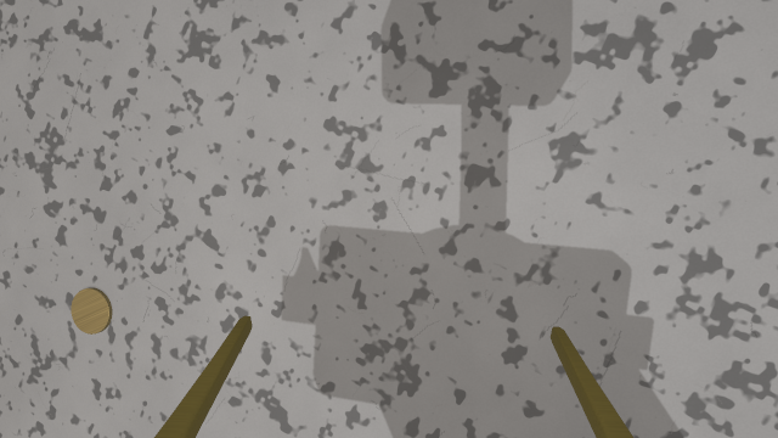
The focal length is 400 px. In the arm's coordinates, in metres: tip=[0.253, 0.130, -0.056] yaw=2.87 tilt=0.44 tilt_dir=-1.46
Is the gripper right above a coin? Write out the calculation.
Coin: at (91, 310)
Going straight down, the gripper lands at: (419, 294)
Error right in the image ~ -0.153 m
Error up in the image ~ -0.018 m
Image right, in the arm's axes = (cos(yaw), sin(yaw)) = (cos(2.87), sin(2.87)) = (-0.963, 0.268)
Image up, in the arm's axes = (-sin(yaw), cos(yaw)) = (-0.268, -0.963)
Move = error right * image right + error up * image up = -0.153 * (-0.963, 0.268) + (-0.018) * (-0.268, -0.963) = (0.152, -0.024) m
New position = tip + move = (0.253, 0.130) + (0.152, -0.024) = (0.405, 0.106) m
Distance to move = sqrt(0.152**2 + (-0.024)**2) = 0.154 m
Lined up (within 0.02 m)? 0.154 >= 0.02, so no
